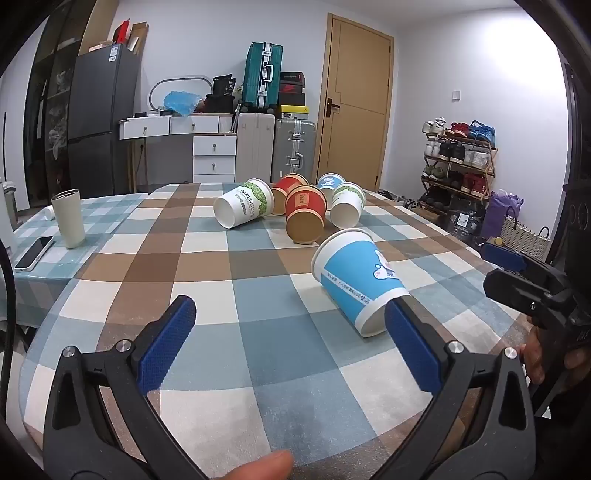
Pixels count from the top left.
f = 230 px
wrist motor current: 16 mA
Operator: How far off is the checked tablecloth at (x=258, y=332) from the shoe rack at (x=458, y=162), in m?
Robot: Somewhere around 2.080 metres.
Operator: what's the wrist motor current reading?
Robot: 16 mA
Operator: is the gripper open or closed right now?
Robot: it's open
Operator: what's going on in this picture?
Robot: a gripper with blue pads is held over a table with a checked cloth and several paper cups tipped over, with suitcases, a door and a shoe rack in the room behind.
Operator: Out of the checked tablecloth at (x=258, y=332) and the shoe rack at (x=458, y=162), which one is the farther away?
Robot: The shoe rack is the more distant one.
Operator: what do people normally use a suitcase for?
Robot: packing stuff for travel
